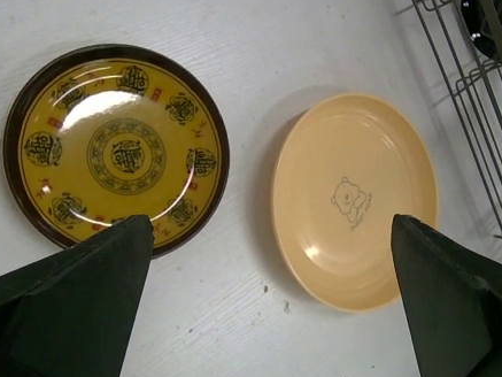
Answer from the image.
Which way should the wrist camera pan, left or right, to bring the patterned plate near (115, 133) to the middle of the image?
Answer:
Left.
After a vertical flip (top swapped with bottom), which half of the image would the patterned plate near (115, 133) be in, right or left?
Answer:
Left.
